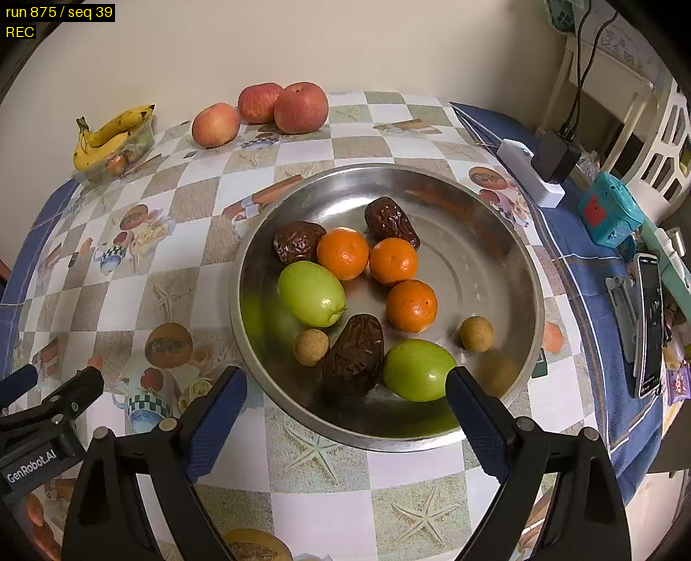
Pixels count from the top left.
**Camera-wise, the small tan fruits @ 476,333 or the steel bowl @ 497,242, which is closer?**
The small tan fruits

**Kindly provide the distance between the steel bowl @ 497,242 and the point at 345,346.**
16.2 cm

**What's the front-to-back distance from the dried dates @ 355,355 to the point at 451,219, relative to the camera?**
7.8 cm

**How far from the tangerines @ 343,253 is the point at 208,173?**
22.4 cm

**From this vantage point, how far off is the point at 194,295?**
20.4 cm

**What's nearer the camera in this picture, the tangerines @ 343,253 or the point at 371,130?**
The tangerines @ 343,253

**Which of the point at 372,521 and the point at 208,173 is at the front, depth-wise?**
The point at 372,521

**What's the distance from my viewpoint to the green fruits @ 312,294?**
16.7 cm

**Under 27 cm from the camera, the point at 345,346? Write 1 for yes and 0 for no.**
1

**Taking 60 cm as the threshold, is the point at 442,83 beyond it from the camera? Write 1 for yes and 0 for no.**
0

